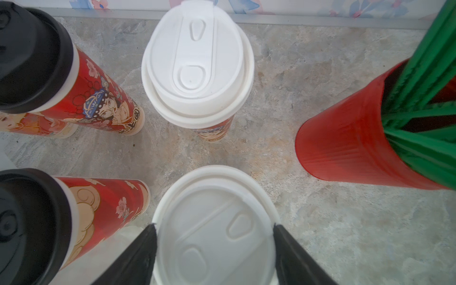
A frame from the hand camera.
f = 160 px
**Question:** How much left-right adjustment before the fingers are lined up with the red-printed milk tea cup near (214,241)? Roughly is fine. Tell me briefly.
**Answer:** Should be 3 mm left.

